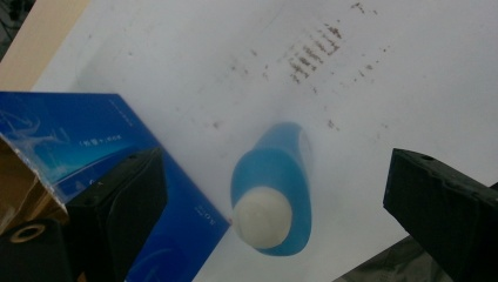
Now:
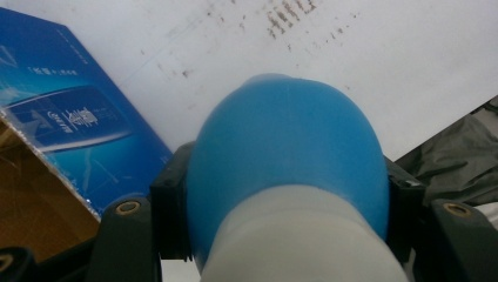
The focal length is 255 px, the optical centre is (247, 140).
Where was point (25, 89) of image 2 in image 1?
[73, 163]
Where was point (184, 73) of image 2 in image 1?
[215, 124]
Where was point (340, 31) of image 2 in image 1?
[369, 67]
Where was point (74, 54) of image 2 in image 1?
[121, 119]
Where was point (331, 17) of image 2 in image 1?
[358, 54]
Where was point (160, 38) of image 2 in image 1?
[191, 95]
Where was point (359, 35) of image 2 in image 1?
[393, 69]
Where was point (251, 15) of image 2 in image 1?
[273, 64]
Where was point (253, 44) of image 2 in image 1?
[277, 91]
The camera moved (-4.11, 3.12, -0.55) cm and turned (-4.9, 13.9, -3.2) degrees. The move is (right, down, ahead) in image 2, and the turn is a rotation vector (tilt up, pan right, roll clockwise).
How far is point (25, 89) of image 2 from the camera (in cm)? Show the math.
Match in image 1: (73, 163)
Lens distortion: small
With the camera's turn undone = (73, 163) rotated by (4.9, -13.9, 3.2) degrees = (-38, 130)
Disparity in x = -38 - 25 = -63 px
Pixels from centre = -38 - 247 = -285 px
Depth = (focal length * move right - pixels from centre * move ahead) / disparity = (255 * (-4.11) - (-285) * (-0.55)) / (-63) = (-1048.05 - 156.75) / (-63) = -1204.8 / (-63) = 19.1 cm
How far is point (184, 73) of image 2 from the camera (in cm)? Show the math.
Match in image 1: (215, 124)
Lens distortion: small
With the camera's turn undone = (215, 124) rotated by (4.9, -13.9, 3.2) degrees = (150, 96)
Disparity in x = 150 - 184 = -34 px
Pixels from centre = 150 - 247 = -97 px
Depth = (focal length * move right - pixels from centre * move ahead) / disparity = (255 * (-4.11) - (-97) * (-0.55)) / (-34) = (-1048.05 - 53.35) / (-34) = -1101.4 / (-34) = 32.4 cm
